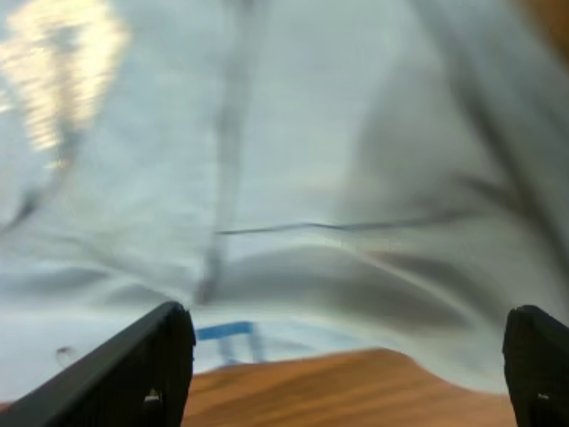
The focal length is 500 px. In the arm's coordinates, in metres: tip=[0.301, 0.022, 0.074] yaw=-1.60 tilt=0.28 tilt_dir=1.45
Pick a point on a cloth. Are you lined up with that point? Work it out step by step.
Cloth: at (222, 102)
Spot straight below the gripper: (416, 156)
Offset right in the image: about -0.073 m
Offset up in the image: about 0.012 m
Image right, in the arm's axes = (cos(yaw), sin(yaw)) = (cos(-1.60), sin(-1.60)) = (-0.029, -1.000)
Image up, in the arm's axes = (-sin(yaw), cos(yaw)) = (1.000, -0.029)
Move = offset right * image right + offset up * image up = -0.073 * (-0.029, -1.000) + 0.012 * (1.000, -0.029) = (0.014, 0.073) m
New position = tip + move = (0.301, 0.022) + (0.014, 0.073) = (0.315, 0.095) m
Length of the move = sqrt(0.014^2 + 0.073^2) = 0.074 m
Lined up (within 0.02 m)? 0.074 >= 0.02, so no
